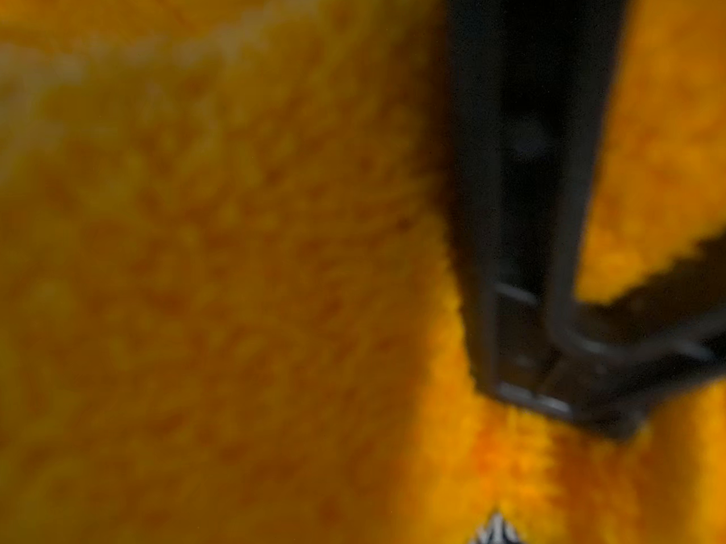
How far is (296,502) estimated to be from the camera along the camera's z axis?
0.218 ft

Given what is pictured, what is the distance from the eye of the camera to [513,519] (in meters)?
0.08

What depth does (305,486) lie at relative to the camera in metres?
0.07

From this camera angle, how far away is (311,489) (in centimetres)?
6.7
